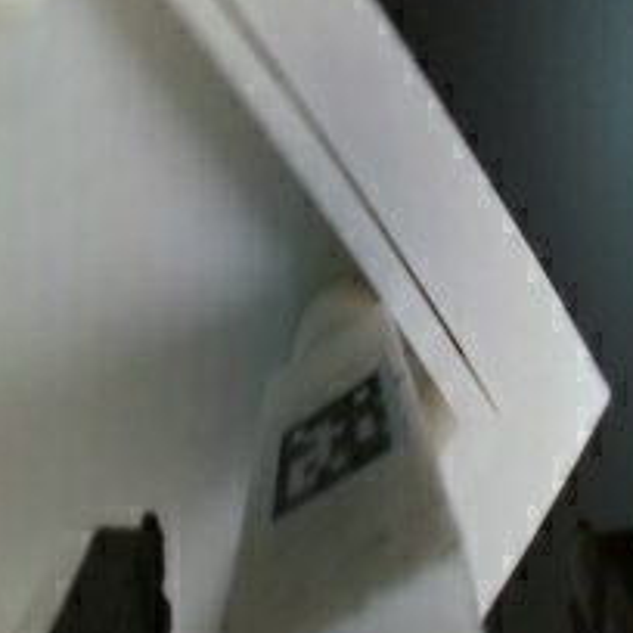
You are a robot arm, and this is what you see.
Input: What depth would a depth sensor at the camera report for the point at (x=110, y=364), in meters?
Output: Approx. 0.142 m.
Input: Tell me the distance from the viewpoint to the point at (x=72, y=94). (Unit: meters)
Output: Approx. 0.132 m.
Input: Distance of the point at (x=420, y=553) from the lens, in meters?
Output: Approx. 0.060 m.
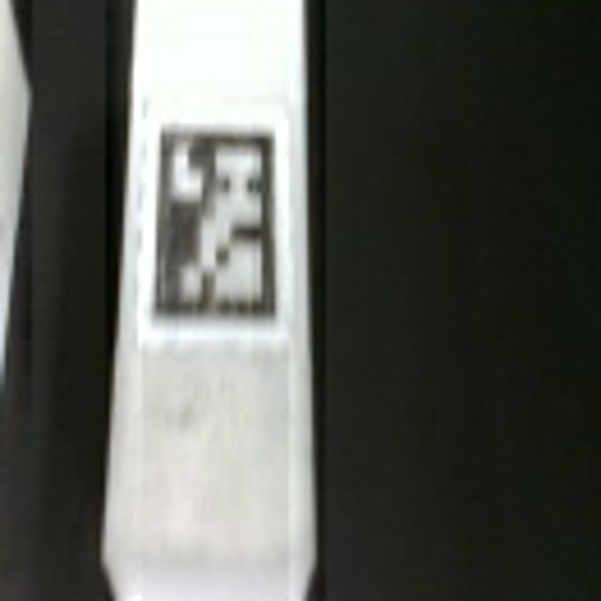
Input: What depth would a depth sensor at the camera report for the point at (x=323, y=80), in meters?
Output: Approx. 0.161 m.
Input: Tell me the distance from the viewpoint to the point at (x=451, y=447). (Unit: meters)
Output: Approx. 0.144 m.
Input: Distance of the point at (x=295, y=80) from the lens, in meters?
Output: Approx. 0.124 m.
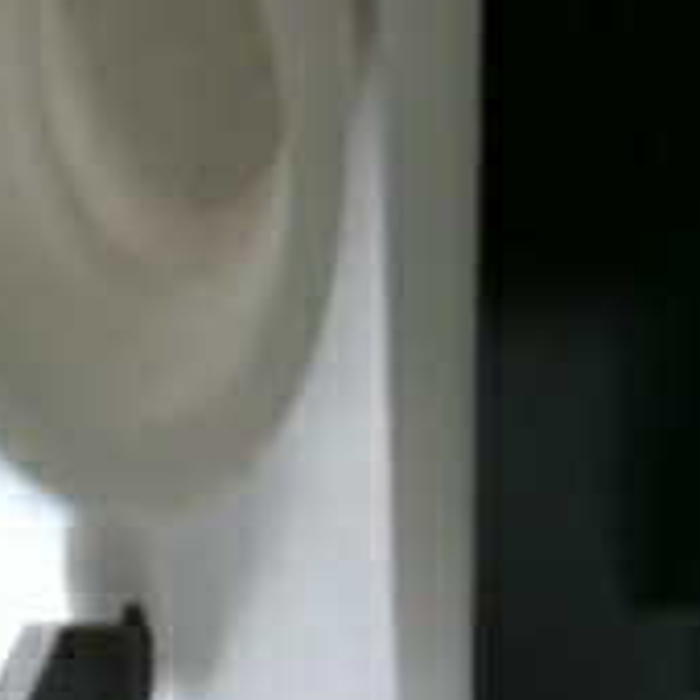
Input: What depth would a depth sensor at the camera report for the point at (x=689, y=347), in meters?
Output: Approx. 0.079 m.
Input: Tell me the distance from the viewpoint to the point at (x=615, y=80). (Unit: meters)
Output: Approx. 0.071 m.
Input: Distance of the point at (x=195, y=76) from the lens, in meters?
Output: Approx. 0.067 m.
